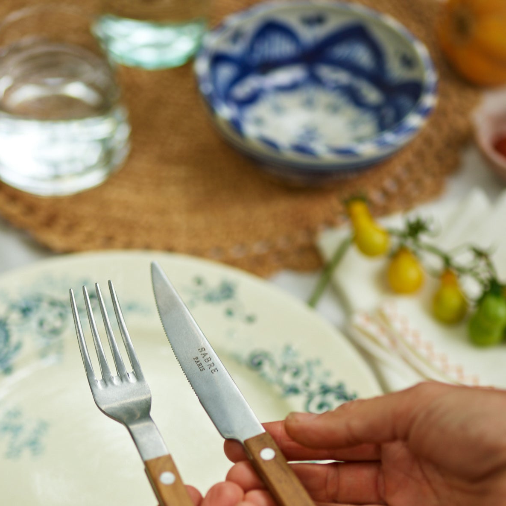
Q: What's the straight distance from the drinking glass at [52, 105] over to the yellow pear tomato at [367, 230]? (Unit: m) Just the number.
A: 0.219
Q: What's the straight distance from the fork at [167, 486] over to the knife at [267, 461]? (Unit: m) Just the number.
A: 0.047
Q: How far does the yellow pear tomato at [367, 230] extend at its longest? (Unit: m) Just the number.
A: 0.037
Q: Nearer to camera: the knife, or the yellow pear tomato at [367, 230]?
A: knife
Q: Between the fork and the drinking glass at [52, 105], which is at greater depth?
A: drinking glass
